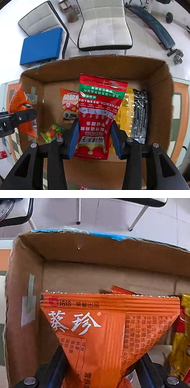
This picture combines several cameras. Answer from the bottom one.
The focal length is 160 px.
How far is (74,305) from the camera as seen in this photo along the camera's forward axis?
98 millimetres

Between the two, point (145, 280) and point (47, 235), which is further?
point (145, 280)

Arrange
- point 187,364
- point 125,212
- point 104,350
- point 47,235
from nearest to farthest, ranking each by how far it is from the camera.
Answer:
point 104,350 → point 47,235 → point 187,364 → point 125,212

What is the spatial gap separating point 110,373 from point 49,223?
97.0 centimetres

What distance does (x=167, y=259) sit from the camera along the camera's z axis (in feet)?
0.50

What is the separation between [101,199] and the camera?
36.55 inches

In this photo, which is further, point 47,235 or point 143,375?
point 47,235

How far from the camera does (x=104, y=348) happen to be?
0.290ft

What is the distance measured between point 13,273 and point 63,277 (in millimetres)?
102

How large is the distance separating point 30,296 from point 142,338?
12.6cm

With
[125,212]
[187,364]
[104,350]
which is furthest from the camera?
[125,212]

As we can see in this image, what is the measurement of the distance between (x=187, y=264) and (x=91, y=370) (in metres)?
0.15

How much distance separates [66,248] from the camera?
0.15m

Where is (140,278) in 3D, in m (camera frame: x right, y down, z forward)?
(0.066, -0.022, 0.229)

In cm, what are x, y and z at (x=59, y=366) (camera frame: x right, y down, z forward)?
(-2.1, 4.2, 8.5)

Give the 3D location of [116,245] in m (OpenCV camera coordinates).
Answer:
(0.018, -0.041, 0.132)

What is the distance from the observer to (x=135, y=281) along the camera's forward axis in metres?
0.23

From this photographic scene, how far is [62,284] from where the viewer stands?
0.711ft

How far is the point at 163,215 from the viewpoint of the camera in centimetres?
98.0

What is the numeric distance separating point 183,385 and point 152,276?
0.19 metres

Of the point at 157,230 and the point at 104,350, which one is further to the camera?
the point at 157,230

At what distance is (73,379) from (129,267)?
16.6 centimetres

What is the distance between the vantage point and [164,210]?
3.223 ft
